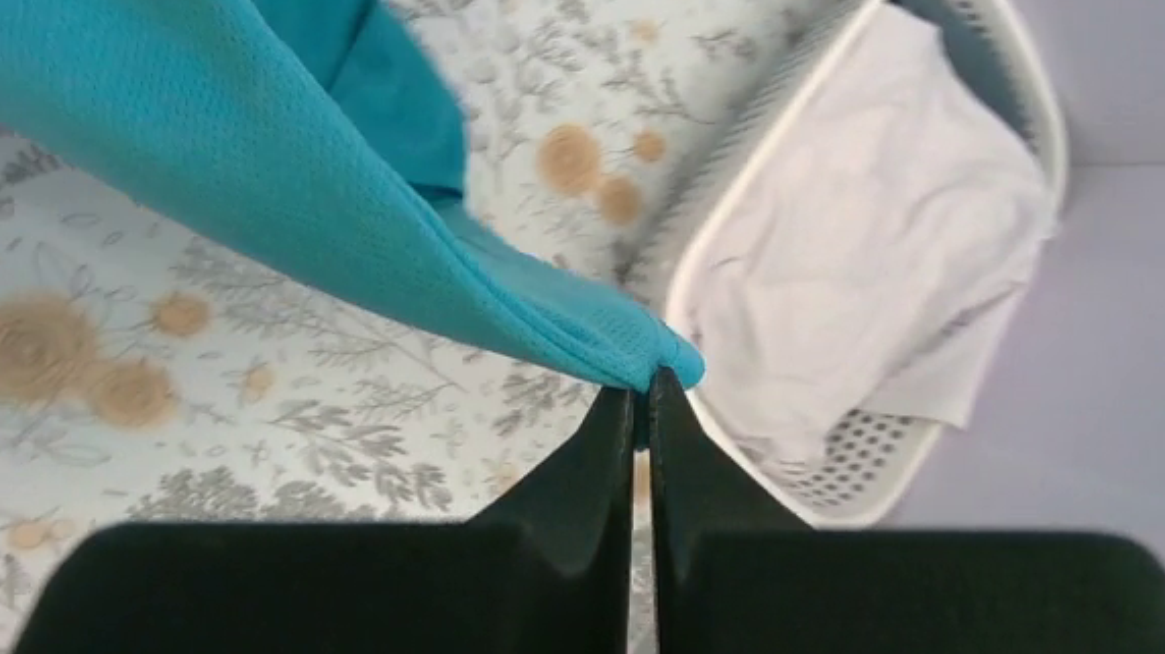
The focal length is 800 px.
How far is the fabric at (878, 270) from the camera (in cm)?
55.8
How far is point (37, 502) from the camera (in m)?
0.33
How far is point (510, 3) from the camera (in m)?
0.43
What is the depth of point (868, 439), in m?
0.54
